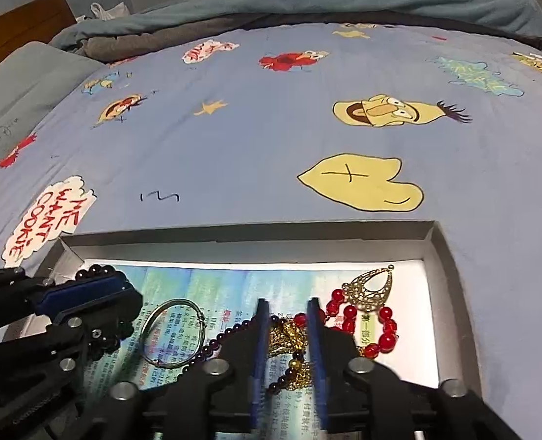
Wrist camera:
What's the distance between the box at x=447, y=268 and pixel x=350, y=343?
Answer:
7.8 cm.
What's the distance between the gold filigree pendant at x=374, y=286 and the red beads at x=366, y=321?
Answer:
2.2 cm.
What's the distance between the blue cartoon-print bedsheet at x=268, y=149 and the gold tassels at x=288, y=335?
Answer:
19.1 cm.
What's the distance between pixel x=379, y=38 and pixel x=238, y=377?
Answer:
71.9 cm.
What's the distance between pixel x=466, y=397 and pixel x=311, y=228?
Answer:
12.4 cm.
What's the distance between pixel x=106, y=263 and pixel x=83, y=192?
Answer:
15.6 cm.
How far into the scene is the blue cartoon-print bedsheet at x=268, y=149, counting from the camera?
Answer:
29.3 cm.
